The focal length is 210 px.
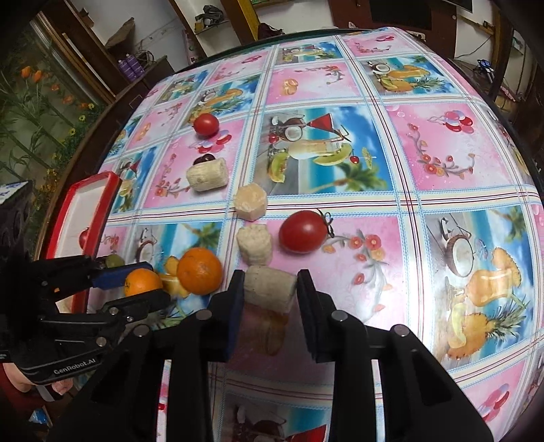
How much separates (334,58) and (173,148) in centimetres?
30.9

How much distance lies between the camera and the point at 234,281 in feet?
0.344

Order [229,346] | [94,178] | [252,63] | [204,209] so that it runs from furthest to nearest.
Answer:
[252,63] > [94,178] > [204,209] > [229,346]

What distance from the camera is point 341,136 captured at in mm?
187

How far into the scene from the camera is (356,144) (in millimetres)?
178

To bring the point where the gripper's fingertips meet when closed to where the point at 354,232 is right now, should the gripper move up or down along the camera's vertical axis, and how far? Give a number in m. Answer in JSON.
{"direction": "up", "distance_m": 0.031}

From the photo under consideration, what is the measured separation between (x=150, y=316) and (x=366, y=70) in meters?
0.421

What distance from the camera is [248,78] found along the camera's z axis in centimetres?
30.5

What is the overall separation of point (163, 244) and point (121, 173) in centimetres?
21.9

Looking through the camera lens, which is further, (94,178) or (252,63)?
(252,63)

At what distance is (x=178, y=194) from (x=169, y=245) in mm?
61

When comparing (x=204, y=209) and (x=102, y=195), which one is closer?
(x=204, y=209)

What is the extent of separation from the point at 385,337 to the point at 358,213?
0.103 meters

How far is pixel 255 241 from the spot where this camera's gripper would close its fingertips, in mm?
29

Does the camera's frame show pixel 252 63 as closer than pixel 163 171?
No

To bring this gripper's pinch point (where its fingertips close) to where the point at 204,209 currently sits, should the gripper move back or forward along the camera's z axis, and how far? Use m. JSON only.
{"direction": "forward", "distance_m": 0.068}

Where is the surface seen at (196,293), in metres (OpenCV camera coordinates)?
(-0.055, 0.052, 0.145)

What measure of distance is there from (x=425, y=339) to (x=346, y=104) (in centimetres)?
24.5

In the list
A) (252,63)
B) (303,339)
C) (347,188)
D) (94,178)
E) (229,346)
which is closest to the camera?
(229,346)

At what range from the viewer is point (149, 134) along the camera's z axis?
1.079ft

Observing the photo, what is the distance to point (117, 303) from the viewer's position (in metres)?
0.109

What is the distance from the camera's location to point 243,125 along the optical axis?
9.31 inches

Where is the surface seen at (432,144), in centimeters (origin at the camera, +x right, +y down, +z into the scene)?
(16.1, -7.9, 14.9)

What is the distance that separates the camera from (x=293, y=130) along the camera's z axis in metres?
0.209

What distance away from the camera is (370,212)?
0.487 ft

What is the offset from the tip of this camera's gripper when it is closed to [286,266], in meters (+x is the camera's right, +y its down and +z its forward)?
(0.011, -0.006, 0.022)

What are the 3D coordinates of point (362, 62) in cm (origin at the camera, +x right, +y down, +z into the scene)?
(15.2, -26.3, 23.9)
